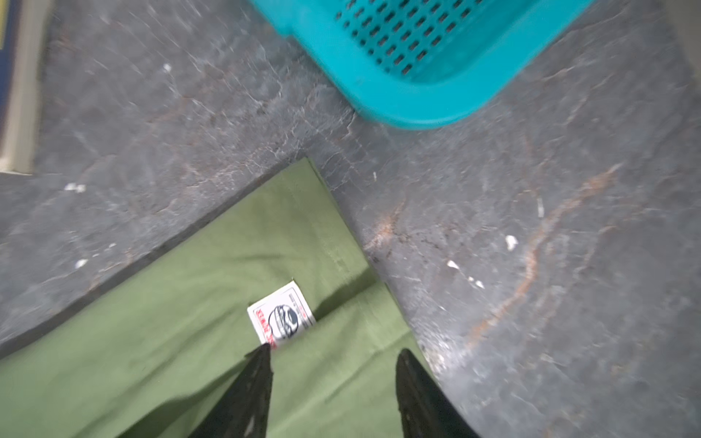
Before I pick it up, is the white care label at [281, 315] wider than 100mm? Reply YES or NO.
NO
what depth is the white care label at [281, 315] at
18.3cm
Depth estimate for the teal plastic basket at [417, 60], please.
18.8cm
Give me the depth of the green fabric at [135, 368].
18.1cm
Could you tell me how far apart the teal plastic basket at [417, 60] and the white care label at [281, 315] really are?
20.9cm
